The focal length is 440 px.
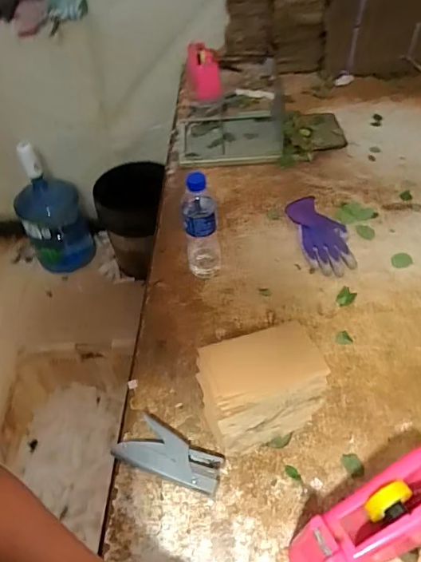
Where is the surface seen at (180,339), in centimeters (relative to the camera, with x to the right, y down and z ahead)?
(-5.1, 9.9, 75.3)

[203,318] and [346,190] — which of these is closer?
[203,318]

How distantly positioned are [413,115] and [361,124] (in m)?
0.173

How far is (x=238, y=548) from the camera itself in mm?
554

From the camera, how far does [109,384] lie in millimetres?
1384

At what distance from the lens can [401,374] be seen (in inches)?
27.50

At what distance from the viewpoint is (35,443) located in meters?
1.242

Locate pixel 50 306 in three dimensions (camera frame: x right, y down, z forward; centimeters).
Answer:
(-69.7, 11.3, 193.7)

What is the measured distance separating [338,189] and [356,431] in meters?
0.581

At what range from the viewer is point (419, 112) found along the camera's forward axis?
124.6 centimetres

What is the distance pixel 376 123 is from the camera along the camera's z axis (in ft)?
3.929

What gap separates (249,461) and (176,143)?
2.757ft

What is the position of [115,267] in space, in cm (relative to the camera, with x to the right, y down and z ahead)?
(-41.0, -6.0, 191.4)

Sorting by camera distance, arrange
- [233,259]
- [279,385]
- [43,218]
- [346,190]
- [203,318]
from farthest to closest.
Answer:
[43,218] > [346,190] > [233,259] > [203,318] > [279,385]

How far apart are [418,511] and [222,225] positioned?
61.9cm

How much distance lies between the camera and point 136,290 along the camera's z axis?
188.7 cm

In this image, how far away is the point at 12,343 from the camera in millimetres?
1842

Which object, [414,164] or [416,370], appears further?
[414,164]

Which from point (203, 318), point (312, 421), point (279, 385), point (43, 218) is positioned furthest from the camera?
point (43, 218)

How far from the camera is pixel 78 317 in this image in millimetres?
1914

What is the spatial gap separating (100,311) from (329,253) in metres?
1.304

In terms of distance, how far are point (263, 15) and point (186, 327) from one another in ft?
3.148

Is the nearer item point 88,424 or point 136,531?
point 136,531
